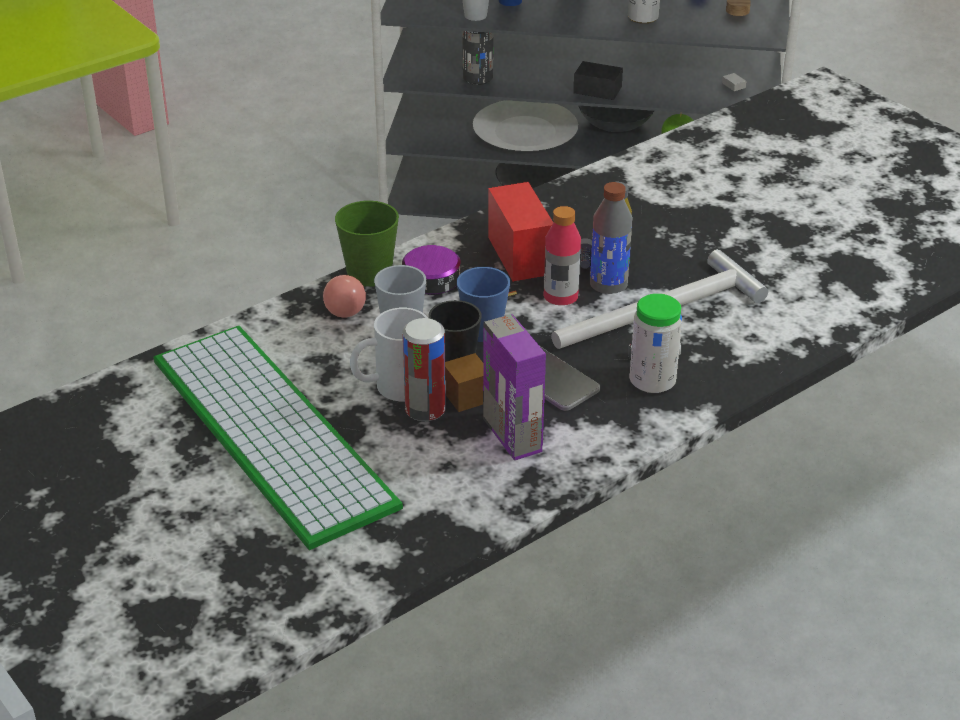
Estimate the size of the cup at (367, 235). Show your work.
True span ≈ 12.5 cm
Edge pixels: (367, 201), (367, 286)
Span in pixels = 286 − 201 = 85 px
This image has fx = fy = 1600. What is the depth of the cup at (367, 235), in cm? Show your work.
Distance from the camera = focal length × true span / span in pixels = 1600 × 12.5 / 85 = 235.3 cm
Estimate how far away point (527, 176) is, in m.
3.809
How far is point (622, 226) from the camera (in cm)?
224.4
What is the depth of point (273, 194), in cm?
376.5
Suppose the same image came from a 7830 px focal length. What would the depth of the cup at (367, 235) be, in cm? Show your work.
Distance from the camera = focal length × true span / span in pixels = 7830 × 12.5 / 85 = 1151.5 cm
